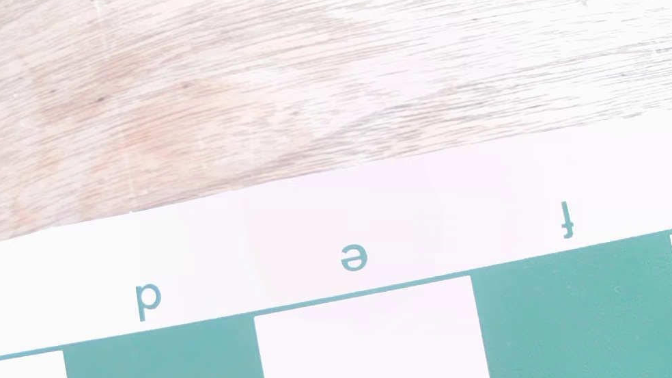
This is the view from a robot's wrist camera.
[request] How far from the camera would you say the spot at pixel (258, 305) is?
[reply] The spot at pixel (258, 305) sits about 0.146 m away.
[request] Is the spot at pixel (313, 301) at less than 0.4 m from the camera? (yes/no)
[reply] Yes.
